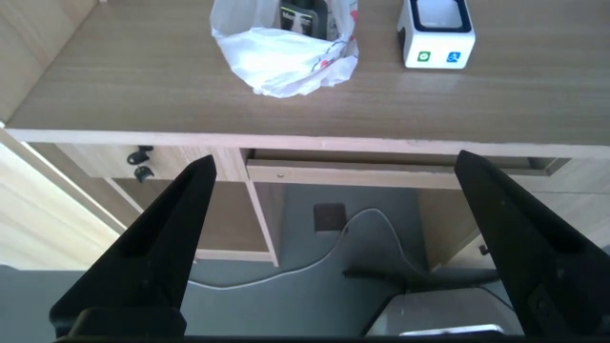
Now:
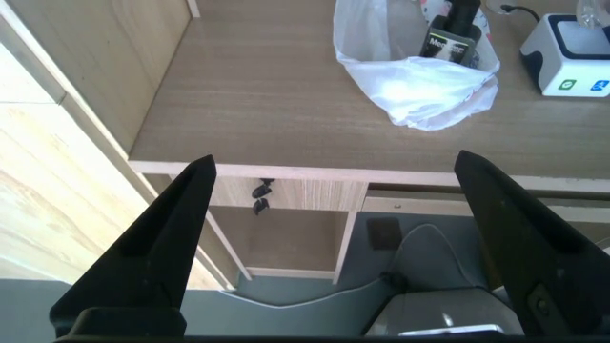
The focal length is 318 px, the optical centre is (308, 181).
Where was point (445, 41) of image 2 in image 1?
[294, 14]
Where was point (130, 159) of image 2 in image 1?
[6, 127]
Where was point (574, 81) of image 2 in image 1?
[428, 53]
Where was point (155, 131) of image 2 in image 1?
[37, 103]
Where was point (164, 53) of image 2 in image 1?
[58, 34]
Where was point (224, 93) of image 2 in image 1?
[110, 70]
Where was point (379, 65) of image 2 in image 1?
[235, 37]
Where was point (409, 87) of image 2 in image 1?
[259, 57]
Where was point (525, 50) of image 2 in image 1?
[398, 26]
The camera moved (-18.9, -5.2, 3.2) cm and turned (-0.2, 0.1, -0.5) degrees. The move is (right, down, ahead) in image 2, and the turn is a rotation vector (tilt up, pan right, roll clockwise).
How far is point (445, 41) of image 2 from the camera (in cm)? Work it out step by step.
In image 1: (294, 14)
Lens distortion: small
With the camera's turn undone = (294, 14) rotated by (0.2, -0.1, 0.5) degrees = (295, 12)
Parallax in x = 295 − 445 = -150 px
Pixels from centre = 295 − 308 = -13 px
Depth = (focal length × move right − pixels from centre × move ahead) ÷ parallax = (318 × (-18.9) − (-13) × 3.2) ÷ (-150) = (-6010.2 − (-41.6)) ÷ (-150) = -5968.6 ÷ (-150) = 39.8 cm
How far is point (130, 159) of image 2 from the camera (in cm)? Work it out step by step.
In image 1: (6, 127)
Lens distortion: small
With the camera's turn undone = (6, 127) rotated by (0.2, -0.1, 0.5) degrees = (5, 123)
Parallax in x = 5 − 130 = -125 px
Pixels from centre = 5 − 308 = -303 px
Depth = (focal length × move right − pixels from centre × move ahead) ÷ parallax = (318 × (-18.9) − (-303) × 3.2) ÷ (-125) = (-6010.2 − (-969.6)) ÷ (-125) = -5040.6 ÷ (-125) = 40.3 cm
